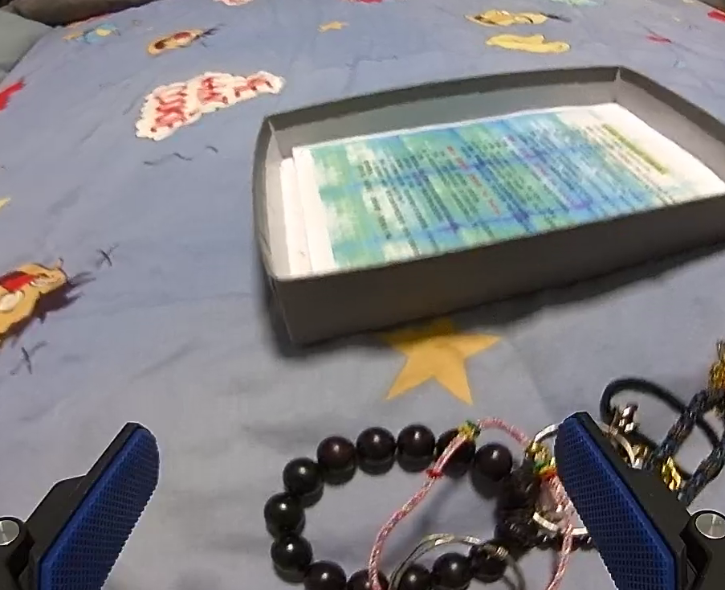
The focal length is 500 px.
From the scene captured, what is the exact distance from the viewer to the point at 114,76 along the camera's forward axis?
55.3cm

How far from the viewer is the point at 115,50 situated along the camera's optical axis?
2.154ft

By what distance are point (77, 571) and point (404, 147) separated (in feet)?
1.044

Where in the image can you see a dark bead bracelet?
(311,532)

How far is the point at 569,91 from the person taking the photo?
0.346 metres

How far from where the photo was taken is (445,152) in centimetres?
32.1

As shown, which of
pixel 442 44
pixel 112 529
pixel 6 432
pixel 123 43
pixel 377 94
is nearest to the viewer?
pixel 112 529

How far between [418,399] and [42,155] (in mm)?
431

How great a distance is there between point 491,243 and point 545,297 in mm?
48

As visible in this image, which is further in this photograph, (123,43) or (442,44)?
(123,43)

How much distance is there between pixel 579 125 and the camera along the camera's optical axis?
0.330 metres

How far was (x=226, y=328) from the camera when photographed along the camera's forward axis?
0.221 m

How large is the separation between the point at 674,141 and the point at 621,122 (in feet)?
0.156

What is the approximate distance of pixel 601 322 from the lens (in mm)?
203

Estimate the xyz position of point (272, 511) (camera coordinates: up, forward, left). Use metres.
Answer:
(-0.075, 0.158, 0.031)

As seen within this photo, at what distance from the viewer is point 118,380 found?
0.197 meters

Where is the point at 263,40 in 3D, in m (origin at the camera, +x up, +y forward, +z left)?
(0.335, 0.584, 0.130)

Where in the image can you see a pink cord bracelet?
(399, 524)

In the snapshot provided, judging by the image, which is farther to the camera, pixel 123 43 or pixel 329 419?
pixel 123 43

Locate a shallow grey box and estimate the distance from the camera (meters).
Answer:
(527, 271), 0.201 meters
